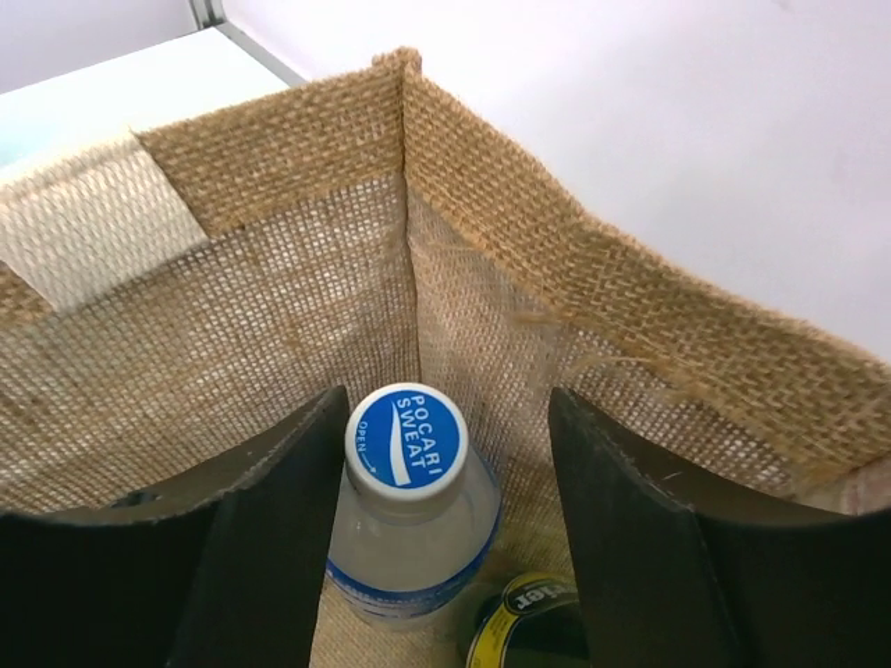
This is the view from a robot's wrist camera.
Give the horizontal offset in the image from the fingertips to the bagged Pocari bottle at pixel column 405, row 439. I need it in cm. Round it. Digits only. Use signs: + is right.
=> -1
